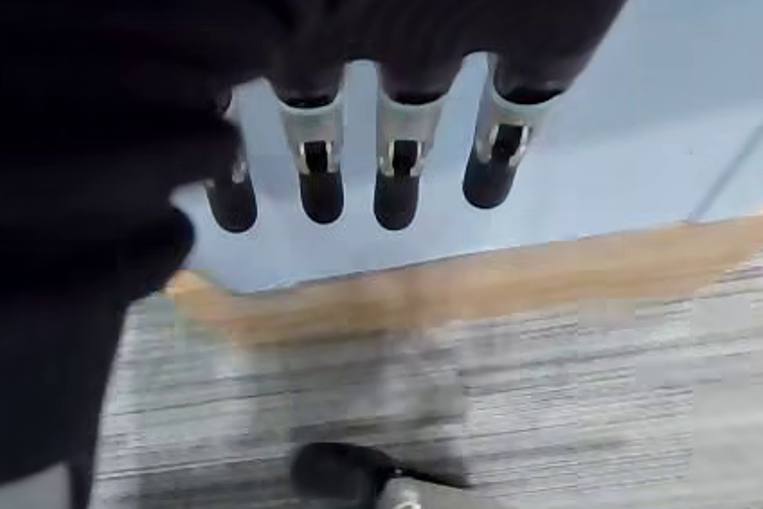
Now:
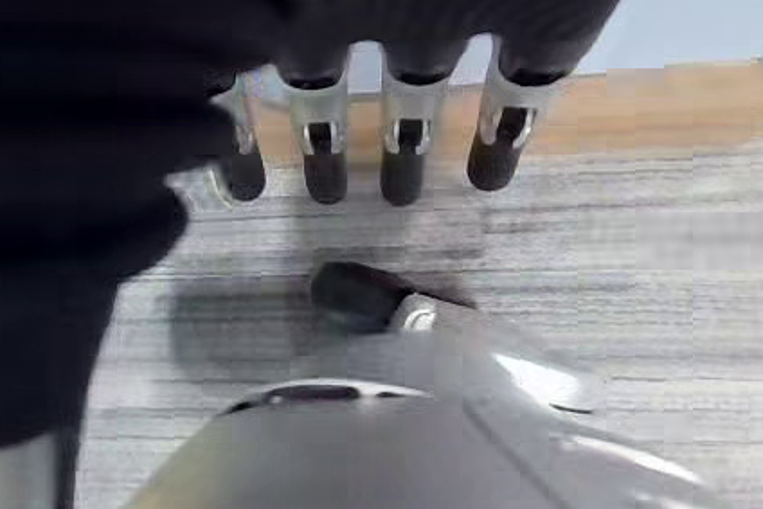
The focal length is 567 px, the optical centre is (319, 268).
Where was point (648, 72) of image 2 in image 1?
[587, 234]
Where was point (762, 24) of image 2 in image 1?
[679, 186]
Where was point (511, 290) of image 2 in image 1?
[501, 455]
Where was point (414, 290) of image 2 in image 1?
[398, 468]
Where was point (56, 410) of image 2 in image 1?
on the gripper
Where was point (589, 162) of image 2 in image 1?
[553, 318]
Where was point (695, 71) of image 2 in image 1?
[630, 229]
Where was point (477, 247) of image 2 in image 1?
[457, 411]
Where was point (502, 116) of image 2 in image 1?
moved
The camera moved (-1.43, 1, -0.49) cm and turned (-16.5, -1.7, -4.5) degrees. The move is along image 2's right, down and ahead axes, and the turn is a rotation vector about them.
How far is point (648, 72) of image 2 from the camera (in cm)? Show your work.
In image 1: (587, 234)
Lens distortion: small
Without the rotation = (587, 234) rotated by (16.5, 1.7, 4.5) degrees = (633, 85)
Shift in x = 633 - 648 = -15 px
Pixels from centre = 633 - 319 = 314 px
Depth = (focal length * move right - pixels from centre * move ahead) / shift = (567 * (-1.43) - 314 * (-0.49)) / (-15) = (-810.81 - (-153.86)) / (-15) = -656.95 / (-15) = 43.8 cm
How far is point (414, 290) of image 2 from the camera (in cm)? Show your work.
In image 1: (398, 468)
Lens distortion: small
Without the rotation = (398, 468) rotated by (16.5, 1.7, 4.5) degrees = (401, 303)
Shift in x = 401 - 414 = -13 px
Pixels from centre = 401 - 319 = 82 px
Depth = (focal length * move right - pixels from centre * move ahead) / shift = (567 * (-1.43) - 82 * (-0.49)) / (-13) = (-810.81 - (-40.18)) / (-13) = -770.63 / (-13) = 59.3 cm
